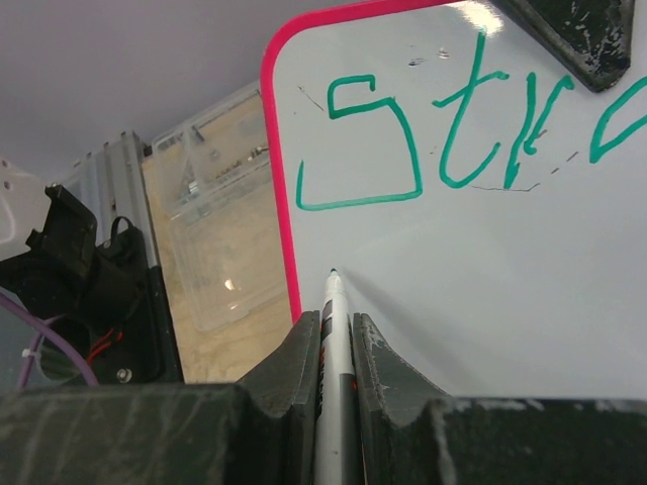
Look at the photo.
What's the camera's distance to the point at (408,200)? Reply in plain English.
From the viewpoint of this photo, the point at (408,200) is 6.8in away.
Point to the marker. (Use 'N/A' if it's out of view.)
(335,303)
